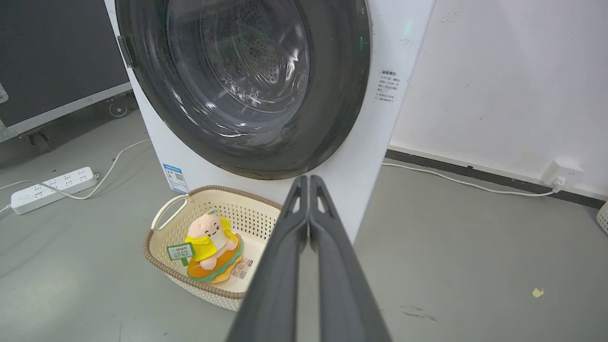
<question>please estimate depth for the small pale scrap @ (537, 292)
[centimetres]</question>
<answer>58.9 cm.</answer>
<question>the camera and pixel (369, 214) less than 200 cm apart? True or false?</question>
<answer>True.</answer>
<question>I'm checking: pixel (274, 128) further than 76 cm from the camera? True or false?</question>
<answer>False.</answer>
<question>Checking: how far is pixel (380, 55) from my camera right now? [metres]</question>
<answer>0.341 m.</answer>
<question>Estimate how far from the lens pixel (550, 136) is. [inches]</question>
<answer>30.7 in.</answer>
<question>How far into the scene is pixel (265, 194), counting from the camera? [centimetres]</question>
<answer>61.4 cm.</answer>
